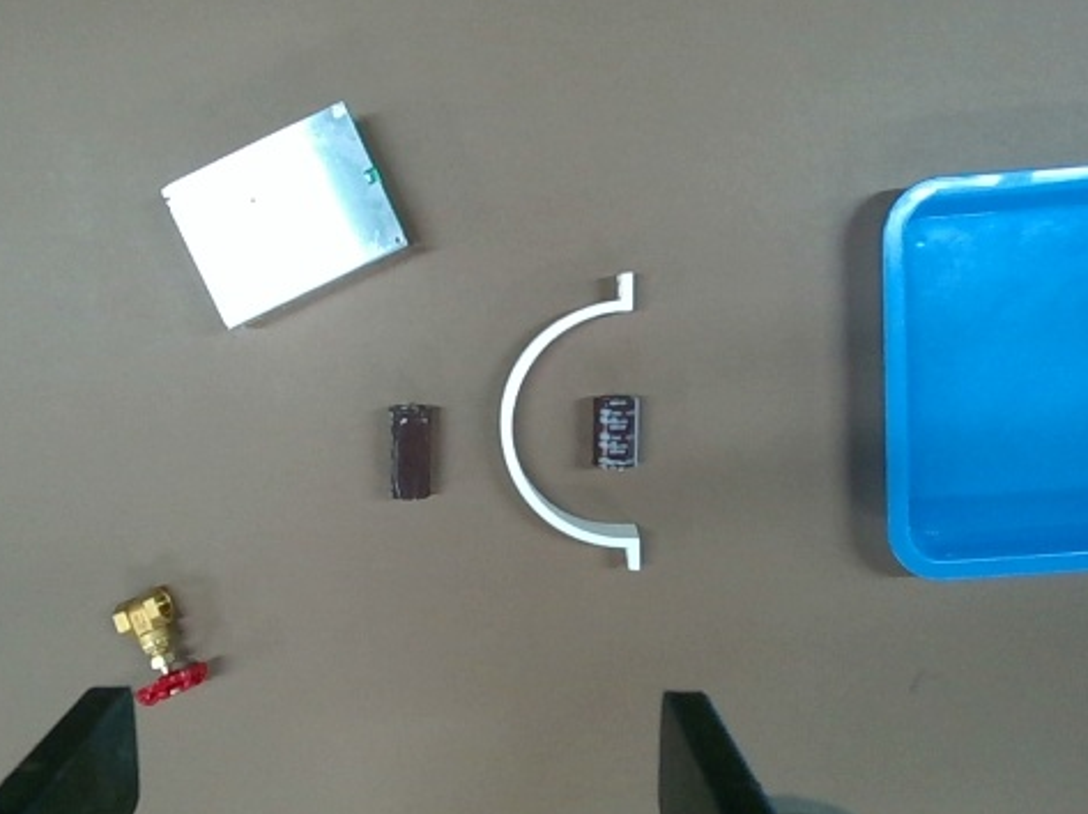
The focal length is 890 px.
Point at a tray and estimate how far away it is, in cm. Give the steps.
Pixel: (1031, 279)
Edges: (1031, 171), (1038, 571)
Apparent size = sqrt((1038 - 1031)^2 + (571 - 171)^2) = 400 px
Actual size: about 26.1 cm
Distance = focal length * actual size / apparent size = 890 * 26.1 / 400 = 58.1 cm
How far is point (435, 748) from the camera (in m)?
0.651
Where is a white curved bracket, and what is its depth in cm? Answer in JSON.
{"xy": [622, 536], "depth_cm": 60.2}
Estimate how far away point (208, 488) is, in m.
0.632
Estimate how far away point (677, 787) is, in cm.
14.0
